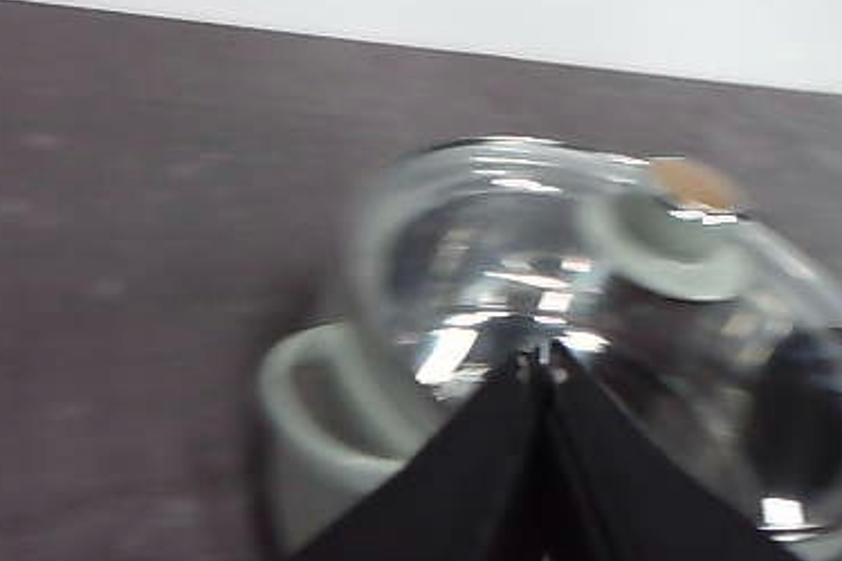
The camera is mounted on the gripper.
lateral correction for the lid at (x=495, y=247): left
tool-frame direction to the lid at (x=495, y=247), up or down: down
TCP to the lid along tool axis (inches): 12
